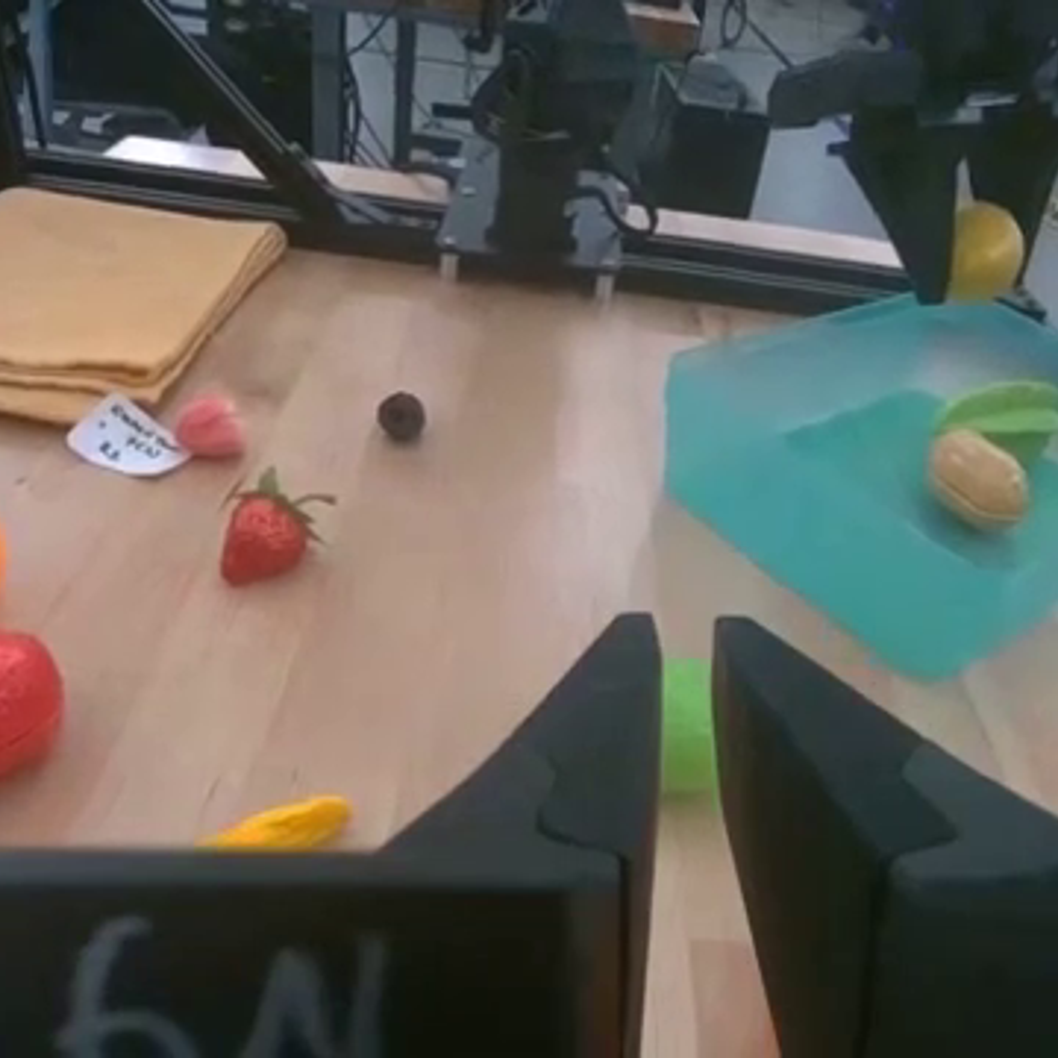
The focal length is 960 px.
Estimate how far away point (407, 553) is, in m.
0.42
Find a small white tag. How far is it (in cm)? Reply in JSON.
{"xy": [119, 439], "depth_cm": 43.9}
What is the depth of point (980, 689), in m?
0.40
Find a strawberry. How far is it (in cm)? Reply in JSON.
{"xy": [271, 524], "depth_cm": 37.8}
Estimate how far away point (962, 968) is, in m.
0.05
